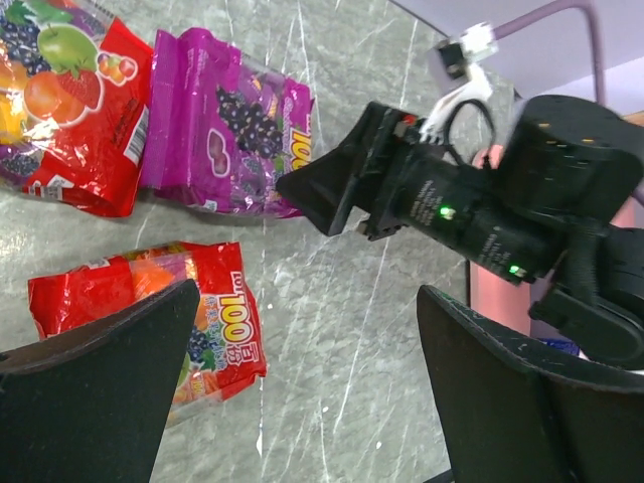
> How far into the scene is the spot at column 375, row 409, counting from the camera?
approx. 506 mm
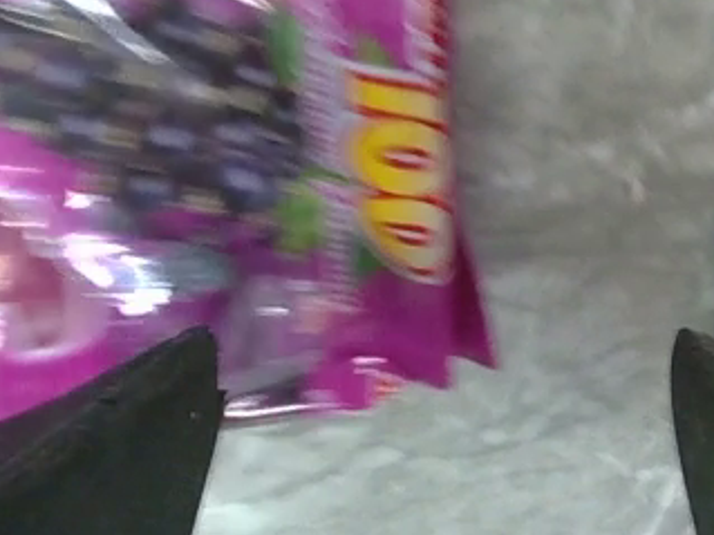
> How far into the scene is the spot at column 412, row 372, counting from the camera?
approx. 222 mm
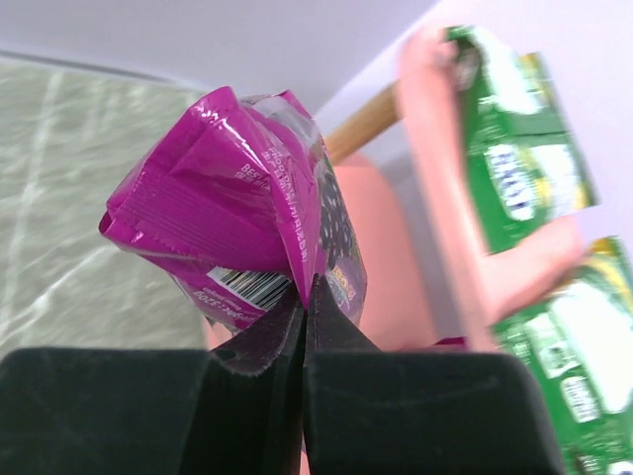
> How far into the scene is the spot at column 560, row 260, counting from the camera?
approx. 268 mm
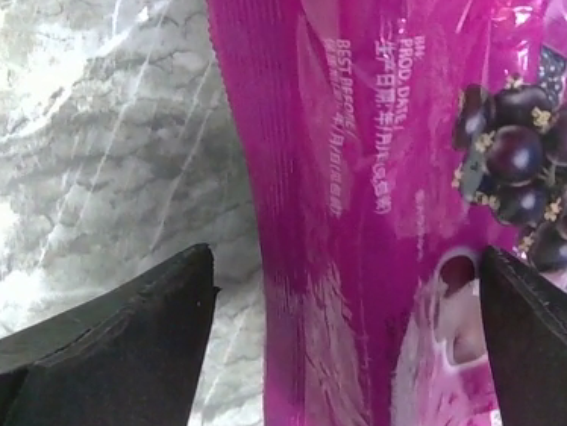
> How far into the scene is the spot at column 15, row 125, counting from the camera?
approx. 143 mm
